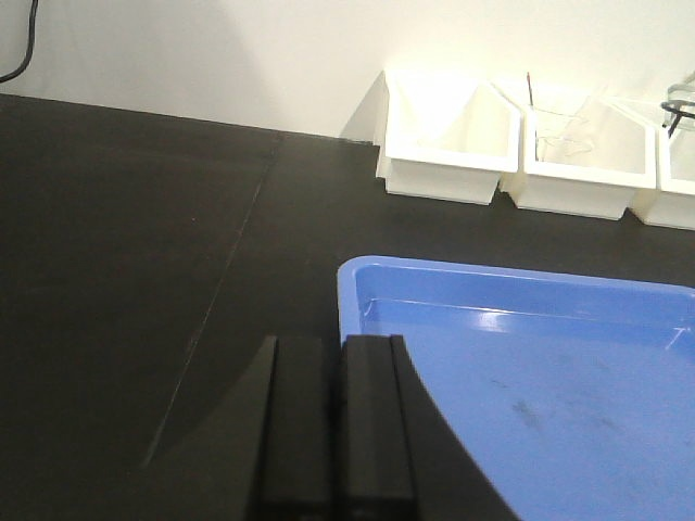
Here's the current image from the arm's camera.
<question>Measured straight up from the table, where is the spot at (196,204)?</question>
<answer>about 0.0 cm</answer>
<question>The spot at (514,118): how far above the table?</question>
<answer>about 10.6 cm</answer>
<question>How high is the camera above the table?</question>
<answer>about 25.7 cm</answer>
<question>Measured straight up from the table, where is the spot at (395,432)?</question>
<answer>about 19.3 cm</answer>
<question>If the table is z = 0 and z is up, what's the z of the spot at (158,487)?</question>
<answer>about 19.6 cm</answer>
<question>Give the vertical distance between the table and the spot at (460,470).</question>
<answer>about 19.6 cm</answer>
